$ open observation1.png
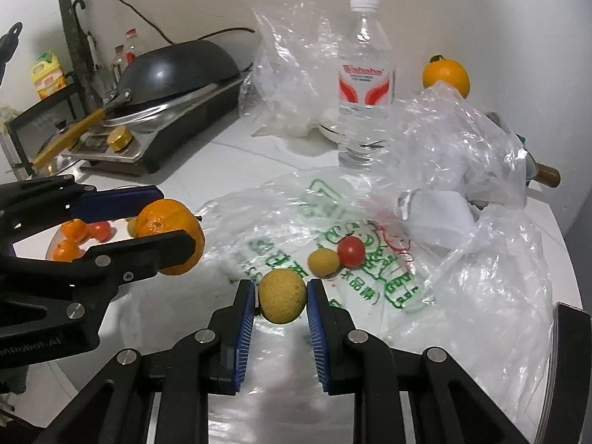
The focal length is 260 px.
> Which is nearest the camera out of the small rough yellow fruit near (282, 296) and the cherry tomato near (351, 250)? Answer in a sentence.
Of the small rough yellow fruit near (282, 296) and the cherry tomato near (351, 250), the camera is closer to the small rough yellow fruit.
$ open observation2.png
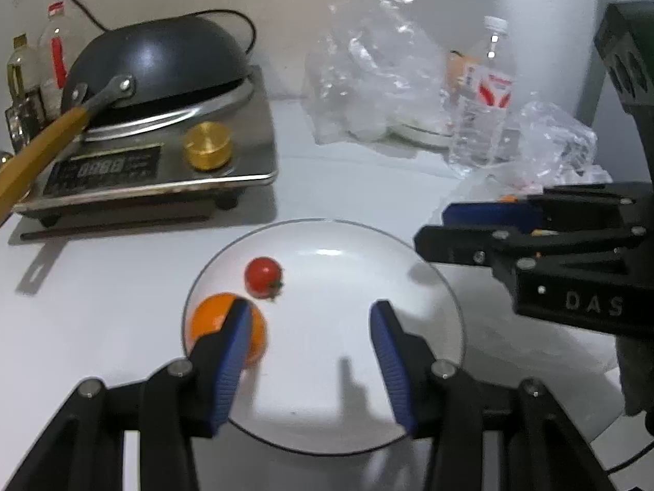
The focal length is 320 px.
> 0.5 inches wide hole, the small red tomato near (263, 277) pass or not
No.
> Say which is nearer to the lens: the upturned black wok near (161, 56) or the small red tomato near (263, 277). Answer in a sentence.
For the upturned black wok near (161, 56) versus the small red tomato near (263, 277), closer to the camera is the small red tomato.
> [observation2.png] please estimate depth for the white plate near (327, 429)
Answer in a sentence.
The camera's distance to the white plate near (327, 429) comes out to 5.8 inches.
